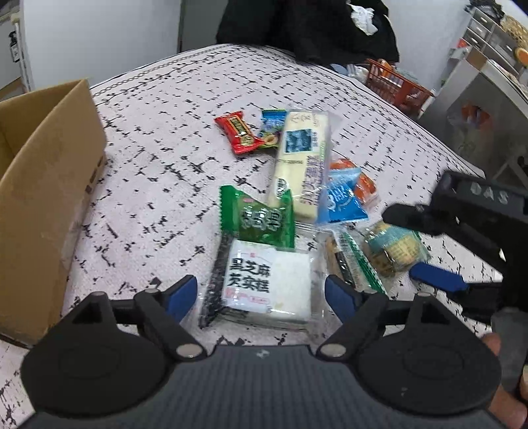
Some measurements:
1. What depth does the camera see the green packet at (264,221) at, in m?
I'd estimate 0.164m.
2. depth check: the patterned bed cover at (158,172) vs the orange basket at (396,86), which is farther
The more distant is the orange basket.
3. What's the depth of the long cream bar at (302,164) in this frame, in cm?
About 20.0cm.
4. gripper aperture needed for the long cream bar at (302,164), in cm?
About 4.6cm.
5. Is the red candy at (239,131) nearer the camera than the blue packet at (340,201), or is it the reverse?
I'd say the blue packet.
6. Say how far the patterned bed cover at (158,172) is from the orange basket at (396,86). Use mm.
approx 488mm
